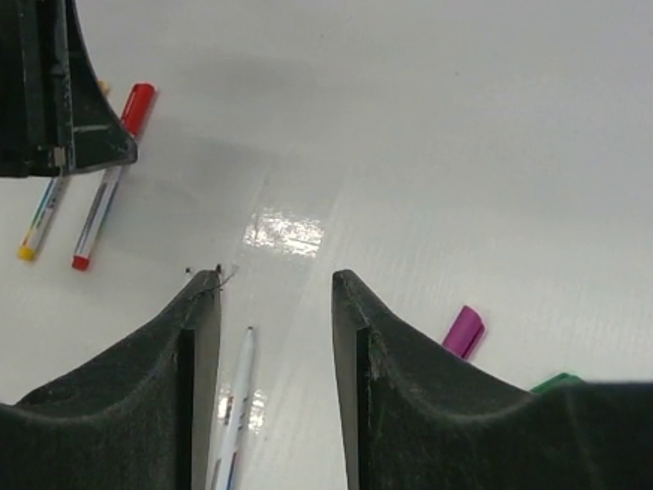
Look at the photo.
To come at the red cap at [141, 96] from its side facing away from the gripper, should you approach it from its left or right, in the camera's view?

left

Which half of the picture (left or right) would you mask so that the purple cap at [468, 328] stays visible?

left

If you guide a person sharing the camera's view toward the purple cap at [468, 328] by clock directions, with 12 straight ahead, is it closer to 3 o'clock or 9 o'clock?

3 o'clock

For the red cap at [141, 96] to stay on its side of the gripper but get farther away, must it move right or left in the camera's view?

left

